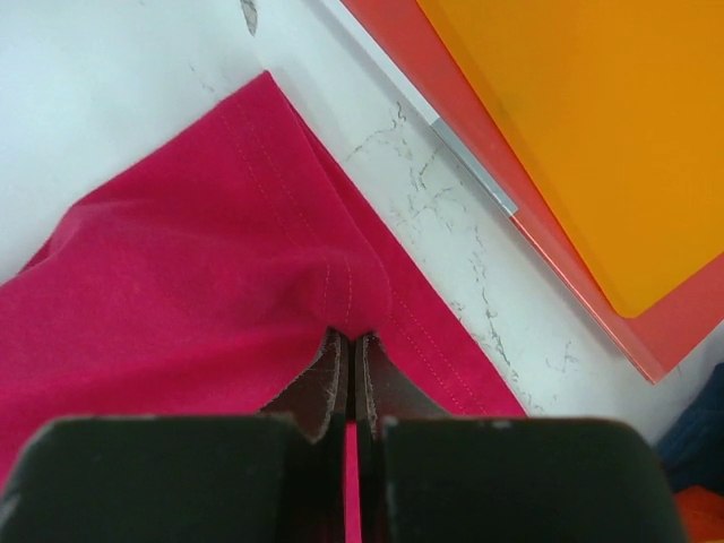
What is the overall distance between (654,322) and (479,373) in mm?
67

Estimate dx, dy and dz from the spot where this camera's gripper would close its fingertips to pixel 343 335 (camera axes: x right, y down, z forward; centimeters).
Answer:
(-0.3, -0.2, -1.6)

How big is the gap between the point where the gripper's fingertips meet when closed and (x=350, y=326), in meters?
0.003

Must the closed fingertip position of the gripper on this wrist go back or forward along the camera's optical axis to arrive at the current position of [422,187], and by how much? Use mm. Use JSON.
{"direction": "forward", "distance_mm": 19}

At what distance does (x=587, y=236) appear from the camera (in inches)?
6.15

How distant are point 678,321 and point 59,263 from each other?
0.221 meters

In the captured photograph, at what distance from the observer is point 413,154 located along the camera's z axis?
0.546ft

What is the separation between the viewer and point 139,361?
0.491 ft

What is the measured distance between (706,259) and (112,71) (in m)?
0.225

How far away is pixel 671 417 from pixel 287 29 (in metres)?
0.221

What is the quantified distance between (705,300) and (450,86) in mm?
125

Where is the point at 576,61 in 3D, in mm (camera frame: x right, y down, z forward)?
(75, -73, 151)

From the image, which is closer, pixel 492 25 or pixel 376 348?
pixel 376 348

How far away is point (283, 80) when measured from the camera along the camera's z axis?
0.524ft

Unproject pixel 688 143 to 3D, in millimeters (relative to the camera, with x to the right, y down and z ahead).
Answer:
(119, -47, 158)

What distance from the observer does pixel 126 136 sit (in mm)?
156

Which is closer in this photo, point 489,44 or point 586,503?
point 586,503

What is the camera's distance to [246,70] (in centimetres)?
15.8

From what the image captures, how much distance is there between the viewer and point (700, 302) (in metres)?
0.164

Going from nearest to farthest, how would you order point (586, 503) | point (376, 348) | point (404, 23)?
point (586, 503) < point (376, 348) < point (404, 23)

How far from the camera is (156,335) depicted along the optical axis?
15.0cm

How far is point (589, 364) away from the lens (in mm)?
182

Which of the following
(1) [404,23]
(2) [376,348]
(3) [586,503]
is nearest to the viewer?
(3) [586,503]

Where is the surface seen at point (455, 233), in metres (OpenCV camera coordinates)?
(0.037, -0.015, 0.171)

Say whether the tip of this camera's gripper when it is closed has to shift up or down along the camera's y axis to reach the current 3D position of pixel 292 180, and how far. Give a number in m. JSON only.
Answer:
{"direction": "up", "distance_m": 0.053}

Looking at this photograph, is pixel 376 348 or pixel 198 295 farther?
pixel 198 295

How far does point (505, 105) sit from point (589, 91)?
3.1 cm
